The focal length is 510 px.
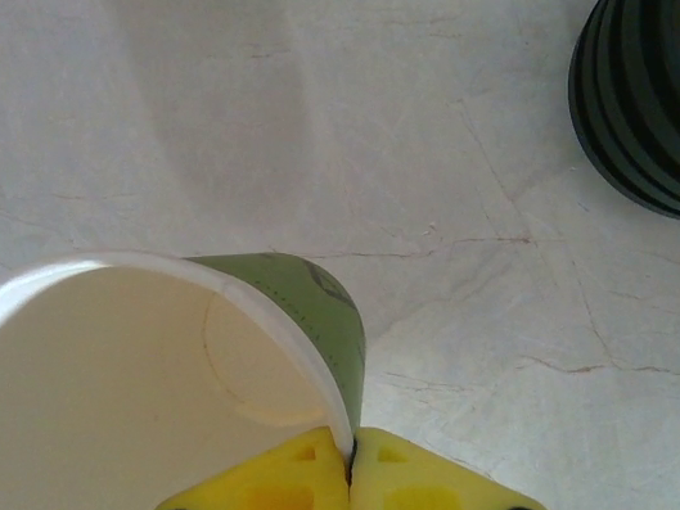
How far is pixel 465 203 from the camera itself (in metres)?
0.193

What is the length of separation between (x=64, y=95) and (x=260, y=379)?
15.5cm

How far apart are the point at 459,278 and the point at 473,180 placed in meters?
0.038

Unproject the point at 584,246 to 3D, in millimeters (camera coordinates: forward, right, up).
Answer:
(186, 90, 3)

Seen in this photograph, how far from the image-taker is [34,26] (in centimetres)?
22.0

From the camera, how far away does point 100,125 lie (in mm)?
218

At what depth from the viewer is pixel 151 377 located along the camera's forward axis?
142 millimetres

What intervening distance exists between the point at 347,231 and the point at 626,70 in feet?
0.352

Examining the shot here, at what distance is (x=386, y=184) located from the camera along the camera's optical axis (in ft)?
0.650

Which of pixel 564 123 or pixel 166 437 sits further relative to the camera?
pixel 564 123

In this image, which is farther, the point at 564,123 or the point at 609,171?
the point at 564,123

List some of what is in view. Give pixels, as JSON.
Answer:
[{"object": "cup", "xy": [296, 305]}]

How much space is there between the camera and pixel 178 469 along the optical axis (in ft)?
0.457

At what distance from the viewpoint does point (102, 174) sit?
220 mm

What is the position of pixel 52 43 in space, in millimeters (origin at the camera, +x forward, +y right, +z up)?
(219, -125, 92)

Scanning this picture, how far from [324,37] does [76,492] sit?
6.78 inches

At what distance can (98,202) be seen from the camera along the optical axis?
222 millimetres
